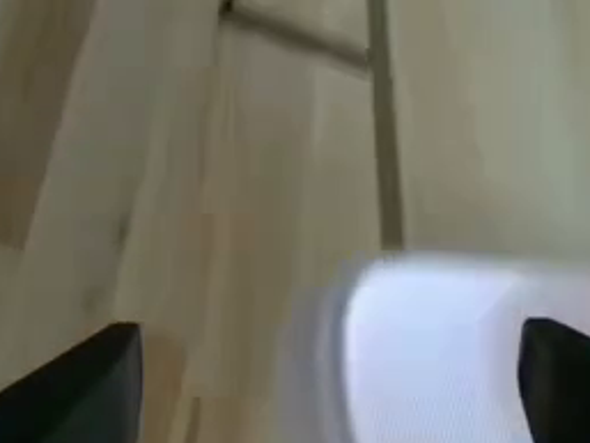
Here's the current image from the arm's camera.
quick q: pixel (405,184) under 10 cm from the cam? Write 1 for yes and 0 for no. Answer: 0
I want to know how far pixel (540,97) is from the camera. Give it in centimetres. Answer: 29.5 cm, roughly.
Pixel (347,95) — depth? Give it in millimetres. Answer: Close to 455 mm.
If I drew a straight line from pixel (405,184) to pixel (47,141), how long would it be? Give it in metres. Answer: That's roughly 0.182 m.
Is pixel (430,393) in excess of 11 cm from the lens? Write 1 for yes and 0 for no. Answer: 1
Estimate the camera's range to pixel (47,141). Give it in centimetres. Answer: About 34.1 cm.
